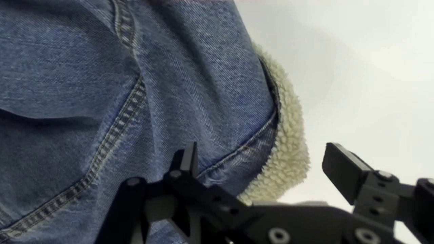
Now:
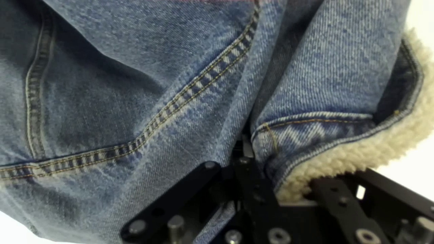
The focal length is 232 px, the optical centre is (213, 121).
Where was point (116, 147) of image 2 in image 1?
[72, 187]
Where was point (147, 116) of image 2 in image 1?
[88, 153]
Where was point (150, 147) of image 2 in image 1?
[102, 179]
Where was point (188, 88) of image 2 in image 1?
[114, 127]
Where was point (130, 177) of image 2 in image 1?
[95, 205]
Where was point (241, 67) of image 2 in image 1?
[147, 101]
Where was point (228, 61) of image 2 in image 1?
[136, 101]
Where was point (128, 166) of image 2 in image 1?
[89, 198]
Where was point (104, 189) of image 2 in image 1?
[77, 221]
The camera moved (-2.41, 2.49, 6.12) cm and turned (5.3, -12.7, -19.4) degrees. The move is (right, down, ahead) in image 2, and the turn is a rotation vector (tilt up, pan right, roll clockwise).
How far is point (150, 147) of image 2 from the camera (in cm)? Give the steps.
In image 1: (102, 179)
Lens distortion: small
Corrected for the turn = (102, 179) rotated by (-5.3, 12.7, 19.4) degrees = (143, 166)
Parallax in y = 166 - 147 = 19 px
Pixels from centre = 166 - 121 = 45 px
Depth = (focal length × move down - pixels from centre × move ahead) / parallax = (232 × 2.49 - 45 × 6.12) / 19 = (577.68 - 275.4) / 19 = 302.28 / 19 = 15.9 cm
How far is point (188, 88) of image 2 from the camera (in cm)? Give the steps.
In image 1: (114, 127)
Lens distortion: small
Corrected for the turn = (114, 127) rotated by (-5.3, 12.7, 19.4) degrees = (169, 124)
Parallax in y = 124 - 88 = 36 px
Pixels from centre = 124 - 121 = 3 px
Depth = (focal length × move down - pixels from centre × move ahead) / parallax = (232 × 2.49 - 3 × 6.12) / 36 = (577.68 - 18.36) / 36 = 559.32 / 36 = 15.5 cm
